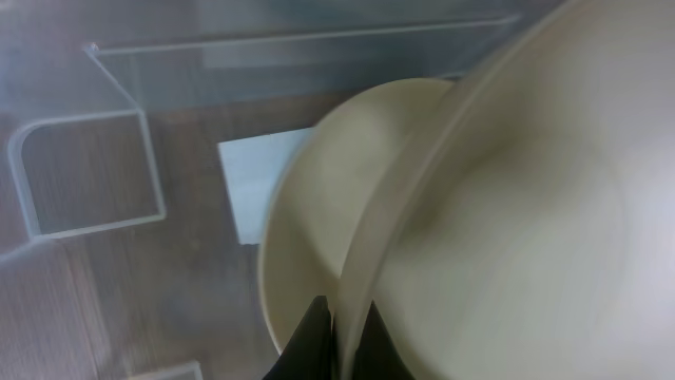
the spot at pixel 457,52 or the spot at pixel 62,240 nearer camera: the spot at pixel 62,240
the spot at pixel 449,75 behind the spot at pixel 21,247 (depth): 0.070 meters
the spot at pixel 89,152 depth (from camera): 0.216 meters
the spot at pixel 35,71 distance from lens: 0.207 meters
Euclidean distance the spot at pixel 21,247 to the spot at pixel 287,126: 0.182 meters
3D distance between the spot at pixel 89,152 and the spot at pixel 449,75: 0.267 meters
